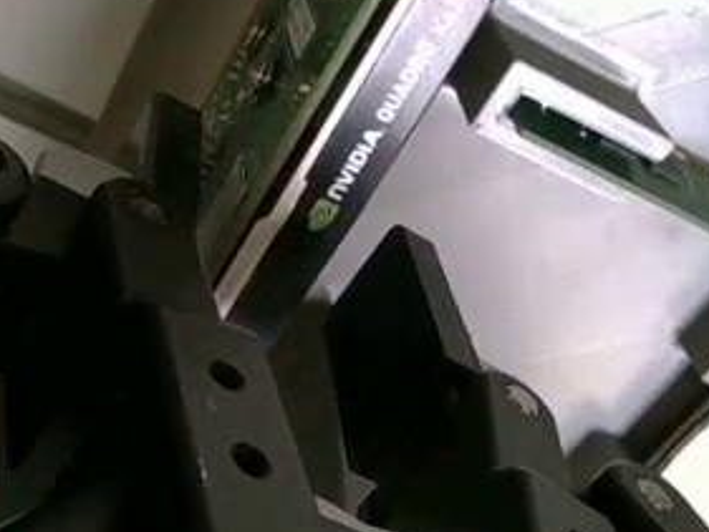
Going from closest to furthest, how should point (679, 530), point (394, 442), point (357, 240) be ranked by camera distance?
point (679, 530), point (394, 442), point (357, 240)

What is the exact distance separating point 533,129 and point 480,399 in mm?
70

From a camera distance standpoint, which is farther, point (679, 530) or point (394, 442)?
point (394, 442)

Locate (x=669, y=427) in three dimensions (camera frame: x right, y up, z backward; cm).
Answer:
(7.5, -3.8, -24.9)

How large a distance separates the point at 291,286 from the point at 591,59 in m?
0.09

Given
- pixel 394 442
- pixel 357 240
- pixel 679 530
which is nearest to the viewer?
pixel 679 530

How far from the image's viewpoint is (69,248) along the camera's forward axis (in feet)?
0.36

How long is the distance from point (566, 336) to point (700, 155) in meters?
0.05

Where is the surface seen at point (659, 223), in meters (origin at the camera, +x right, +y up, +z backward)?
(0.065, 0.009, -0.224)

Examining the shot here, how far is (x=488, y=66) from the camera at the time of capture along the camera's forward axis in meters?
0.19

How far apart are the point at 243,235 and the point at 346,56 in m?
0.03

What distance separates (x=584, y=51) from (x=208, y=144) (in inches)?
3.16

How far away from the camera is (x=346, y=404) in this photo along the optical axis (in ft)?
0.49

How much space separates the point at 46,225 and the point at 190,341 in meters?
0.03

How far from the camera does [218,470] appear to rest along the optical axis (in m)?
0.08

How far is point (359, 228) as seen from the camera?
0.22 metres

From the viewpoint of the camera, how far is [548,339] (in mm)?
239

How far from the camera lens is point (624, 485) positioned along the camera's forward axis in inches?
4.62

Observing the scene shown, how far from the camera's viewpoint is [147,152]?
0.13 m

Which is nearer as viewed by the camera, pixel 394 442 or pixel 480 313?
pixel 394 442

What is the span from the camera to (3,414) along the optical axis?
0.11m

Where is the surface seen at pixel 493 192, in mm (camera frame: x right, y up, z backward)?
(29, 16, -217)

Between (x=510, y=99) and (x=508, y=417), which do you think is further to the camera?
(x=510, y=99)
